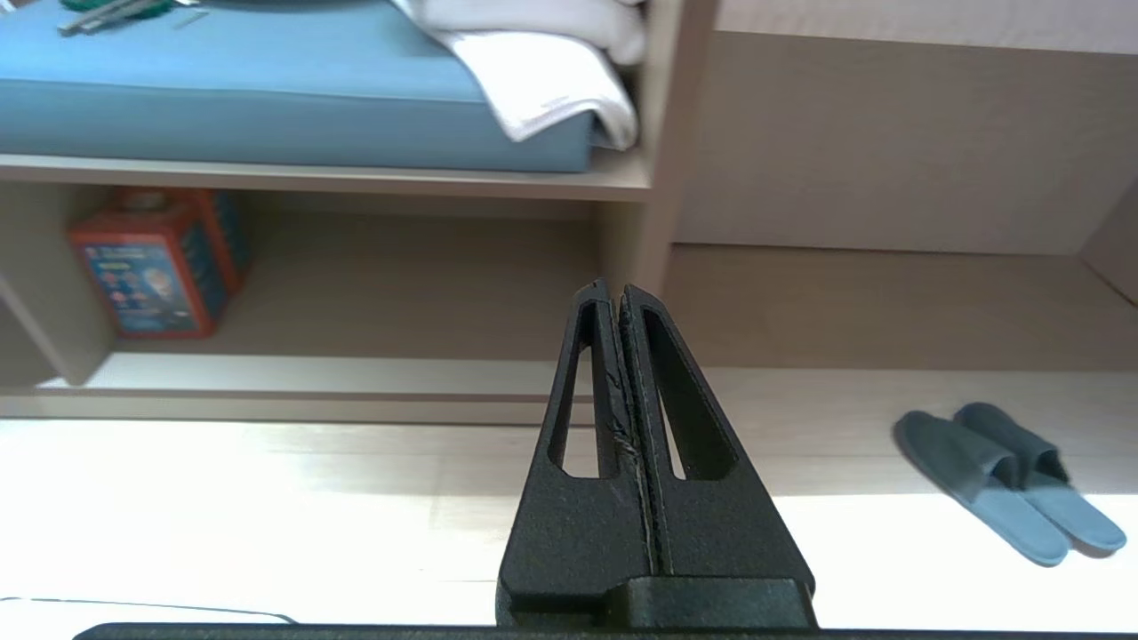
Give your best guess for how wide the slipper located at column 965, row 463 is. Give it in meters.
0.105 m, roughly.
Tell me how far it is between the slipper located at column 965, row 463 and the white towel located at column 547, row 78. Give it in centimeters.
My estimate is 81.9 cm.
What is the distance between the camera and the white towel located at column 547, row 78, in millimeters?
Somewhere near 616 mm.
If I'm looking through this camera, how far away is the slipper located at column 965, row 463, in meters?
It's 0.862 m away.
